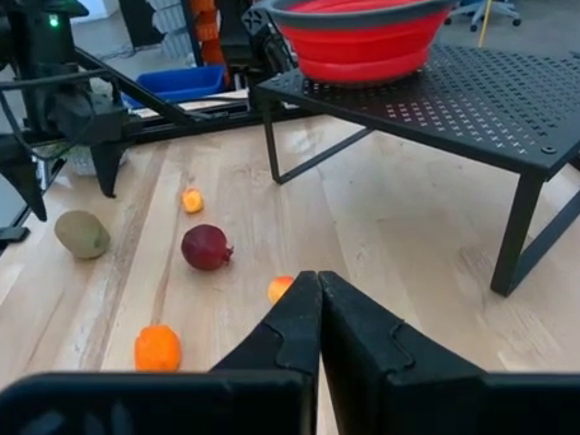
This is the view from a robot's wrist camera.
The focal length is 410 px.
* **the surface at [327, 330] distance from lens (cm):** 8.6
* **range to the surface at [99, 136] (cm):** 39.1
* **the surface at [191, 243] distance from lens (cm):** 42.1
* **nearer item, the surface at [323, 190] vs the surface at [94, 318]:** surface at [94, 318]
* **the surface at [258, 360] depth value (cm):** 6.0
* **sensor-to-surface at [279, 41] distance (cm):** 64.6
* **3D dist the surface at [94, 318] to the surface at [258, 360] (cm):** 40.1
